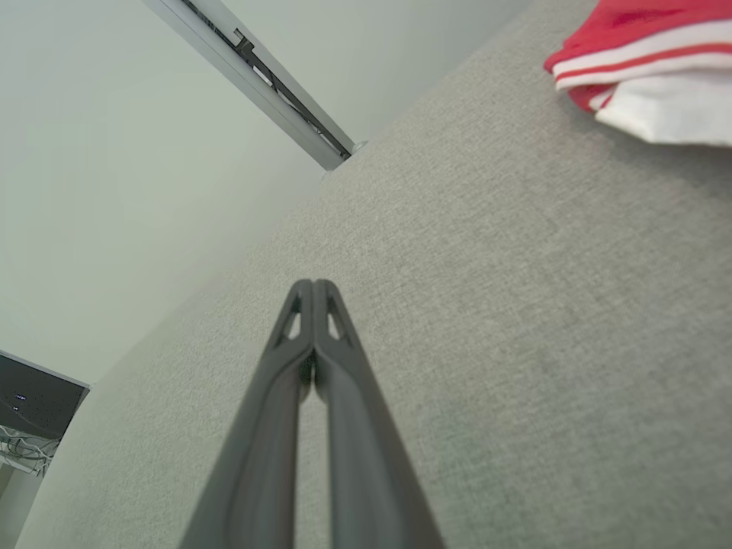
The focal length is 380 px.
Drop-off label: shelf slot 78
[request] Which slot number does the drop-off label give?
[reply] Slot 78
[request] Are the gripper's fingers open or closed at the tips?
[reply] They are closed, with the tips together.
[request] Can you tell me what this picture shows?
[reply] A gripper with grey fingers is held over a grey fabric-like surface, with a red and white cloth item at the upper right and pale walls behind.
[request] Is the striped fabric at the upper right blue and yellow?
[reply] No, it is red and white.
[request] closest to cam between the point at (692, 68) and pixel (506, 151)?
[reply] the point at (692, 68)
